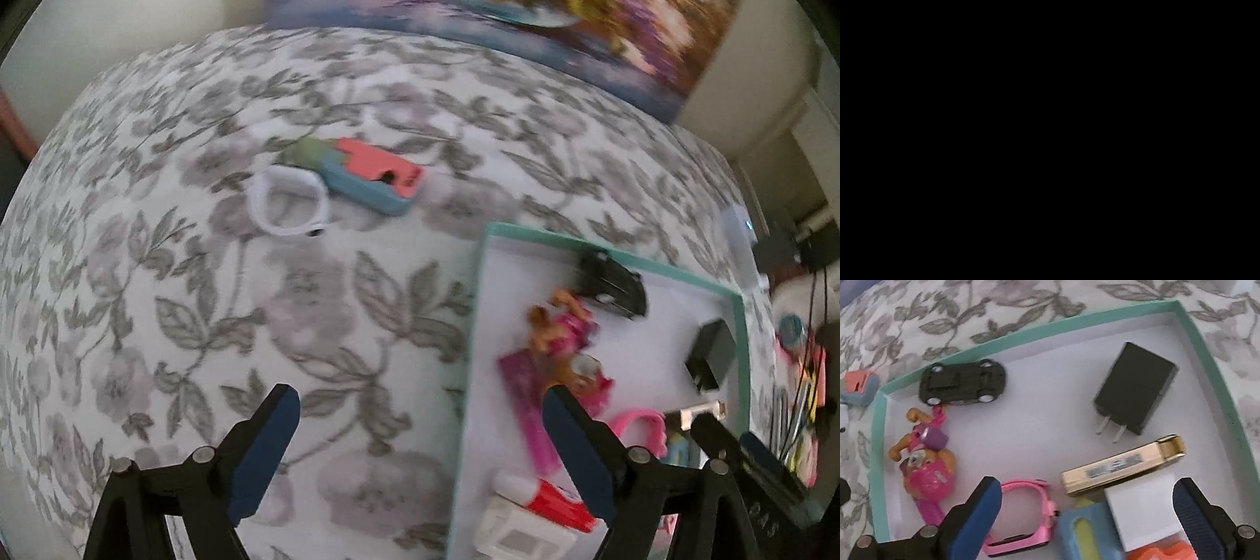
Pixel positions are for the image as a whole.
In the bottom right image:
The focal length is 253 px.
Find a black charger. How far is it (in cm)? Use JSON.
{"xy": [1133, 393], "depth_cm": 16.1}
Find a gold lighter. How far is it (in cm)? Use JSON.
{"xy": [1121, 465], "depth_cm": 15.1}
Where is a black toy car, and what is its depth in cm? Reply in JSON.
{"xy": [962, 382], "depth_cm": 18.0}
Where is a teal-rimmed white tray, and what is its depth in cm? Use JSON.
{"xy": [1211, 366], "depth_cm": 16.8}
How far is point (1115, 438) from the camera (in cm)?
17.3
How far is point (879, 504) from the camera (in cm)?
15.3
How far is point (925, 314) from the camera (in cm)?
25.3
